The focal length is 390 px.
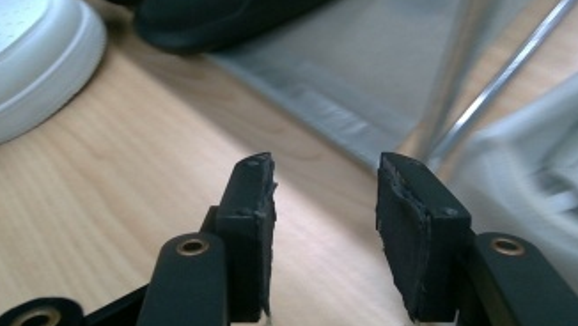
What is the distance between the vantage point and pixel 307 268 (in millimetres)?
213

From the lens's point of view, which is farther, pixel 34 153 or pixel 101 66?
pixel 101 66

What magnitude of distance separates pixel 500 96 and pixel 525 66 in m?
0.034

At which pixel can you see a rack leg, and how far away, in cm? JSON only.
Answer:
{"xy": [460, 50], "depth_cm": 13.0}

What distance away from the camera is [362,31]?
0.297m

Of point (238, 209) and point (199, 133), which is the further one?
point (199, 133)

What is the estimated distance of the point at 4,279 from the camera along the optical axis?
235mm

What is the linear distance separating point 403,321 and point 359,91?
0.150 metres

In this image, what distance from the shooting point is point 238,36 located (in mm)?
285

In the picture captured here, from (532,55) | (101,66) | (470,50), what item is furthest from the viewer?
(101,66)

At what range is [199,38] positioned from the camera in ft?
0.911

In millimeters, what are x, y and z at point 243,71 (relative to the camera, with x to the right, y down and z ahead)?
(-33, -68, 287)

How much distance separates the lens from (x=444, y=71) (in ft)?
0.463

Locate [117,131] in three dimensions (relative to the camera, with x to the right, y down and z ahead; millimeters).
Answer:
(-125, -23, 283)

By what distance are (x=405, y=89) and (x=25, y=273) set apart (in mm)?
268

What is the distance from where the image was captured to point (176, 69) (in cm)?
30.8

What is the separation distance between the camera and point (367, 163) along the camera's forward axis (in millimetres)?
236

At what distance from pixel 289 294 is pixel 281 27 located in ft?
0.676
